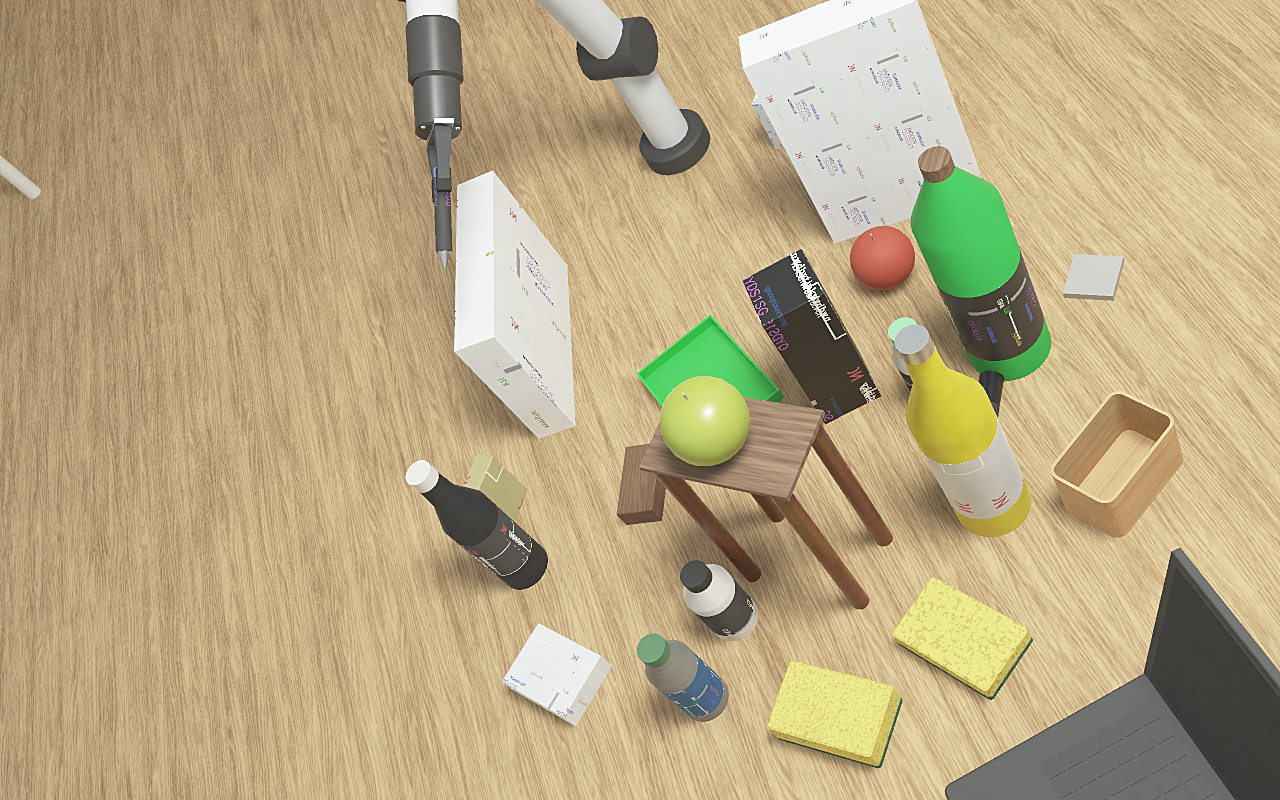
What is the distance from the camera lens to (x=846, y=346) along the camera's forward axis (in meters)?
1.400

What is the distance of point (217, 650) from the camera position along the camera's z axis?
1.717 meters

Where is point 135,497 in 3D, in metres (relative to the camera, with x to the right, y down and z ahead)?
(-0.741, 0.143, 1.956)

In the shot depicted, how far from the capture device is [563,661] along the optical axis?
1.439m

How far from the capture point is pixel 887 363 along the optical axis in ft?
4.914

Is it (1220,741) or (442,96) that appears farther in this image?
(442,96)

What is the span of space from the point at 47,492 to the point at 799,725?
1335 mm

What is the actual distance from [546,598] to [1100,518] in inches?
24.36

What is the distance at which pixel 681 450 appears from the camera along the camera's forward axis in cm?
117.2

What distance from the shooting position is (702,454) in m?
1.167

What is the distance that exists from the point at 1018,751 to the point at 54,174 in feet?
7.132

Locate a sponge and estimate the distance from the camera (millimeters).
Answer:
(962,637), 1260 millimeters

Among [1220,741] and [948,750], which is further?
[948,750]

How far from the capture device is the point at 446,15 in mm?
1416

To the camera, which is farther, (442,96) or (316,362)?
(316,362)

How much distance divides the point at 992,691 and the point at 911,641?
0.089m

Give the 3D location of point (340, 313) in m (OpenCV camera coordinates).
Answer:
(-0.444, -0.128, 1.975)

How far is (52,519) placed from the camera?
2.015 meters
